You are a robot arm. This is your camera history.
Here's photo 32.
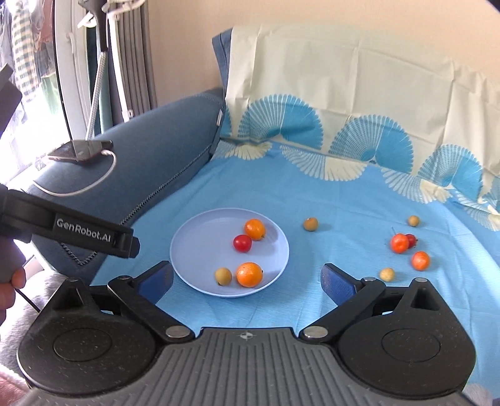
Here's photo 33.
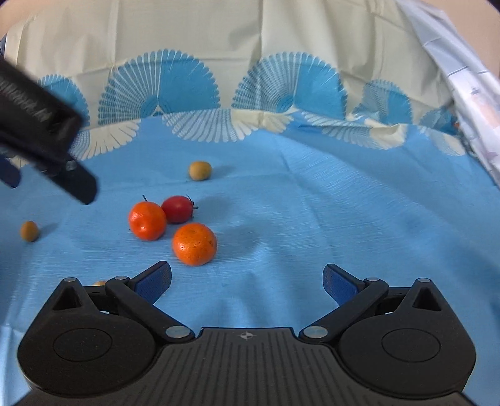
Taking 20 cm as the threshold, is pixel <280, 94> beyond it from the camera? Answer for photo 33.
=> Yes.
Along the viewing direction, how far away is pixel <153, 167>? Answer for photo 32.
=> 45.6 cm.
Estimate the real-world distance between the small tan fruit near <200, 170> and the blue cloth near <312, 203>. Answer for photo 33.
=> 13.8 cm.
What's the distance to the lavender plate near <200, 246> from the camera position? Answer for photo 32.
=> 39.0 cm.
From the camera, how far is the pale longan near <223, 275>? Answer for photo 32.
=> 32.8 cm.
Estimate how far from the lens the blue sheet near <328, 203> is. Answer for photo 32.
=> 50.2 cm.
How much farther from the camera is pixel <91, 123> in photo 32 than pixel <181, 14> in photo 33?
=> 31.1 cm.
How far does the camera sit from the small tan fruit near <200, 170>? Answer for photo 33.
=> 27.7 cm.
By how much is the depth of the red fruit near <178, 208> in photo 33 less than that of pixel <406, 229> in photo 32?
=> 20.5 cm.
